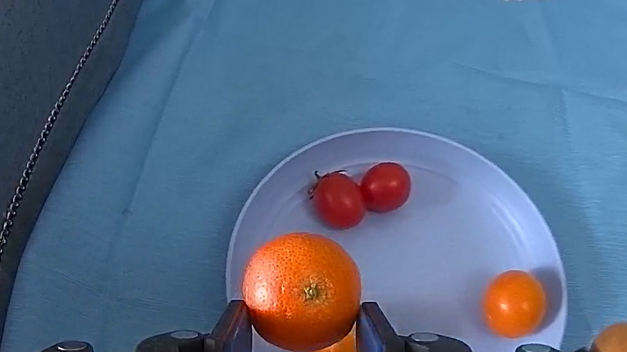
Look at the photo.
the orange fruit located at (x=303, y=287) width (real) (m): 0.032
the orange fruit located at (x=303, y=287) camera distance (m): 0.136
distance from the pale blue round plate located at (x=467, y=225) to the orange fruit located at (x=303, y=287) (m): 0.203
